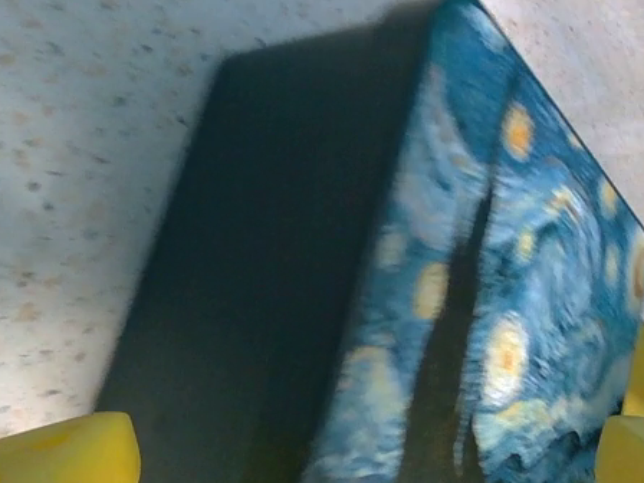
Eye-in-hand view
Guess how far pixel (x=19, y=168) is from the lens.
About 12.5 cm

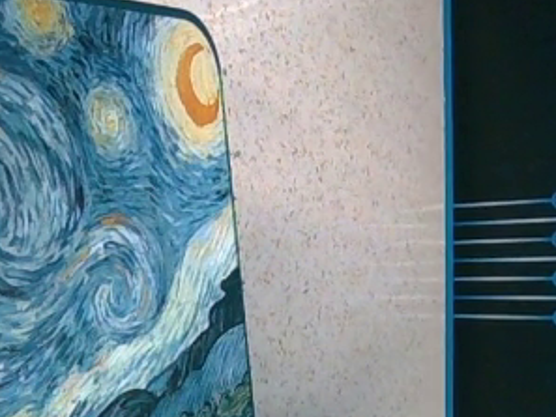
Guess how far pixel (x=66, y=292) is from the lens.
About 13.2 cm

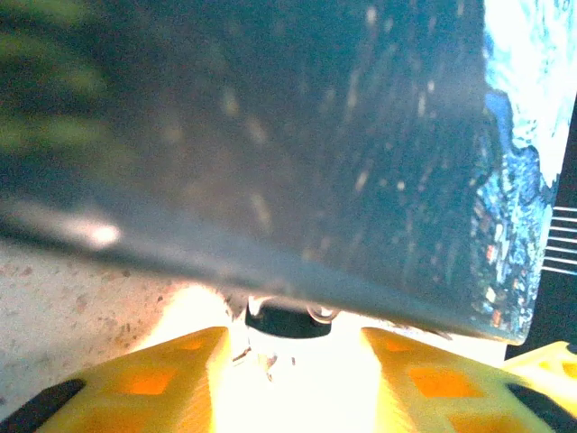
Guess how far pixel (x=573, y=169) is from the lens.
About 62.5 cm

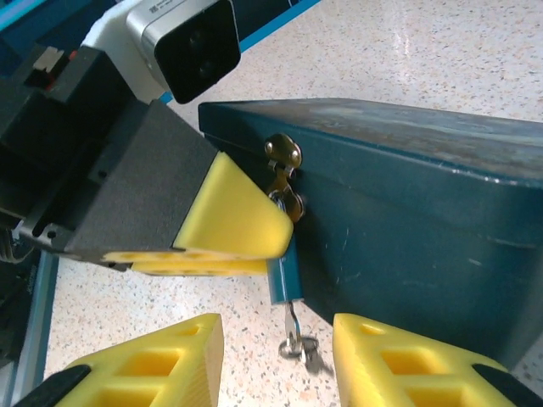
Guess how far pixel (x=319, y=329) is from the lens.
About 21.6 cm

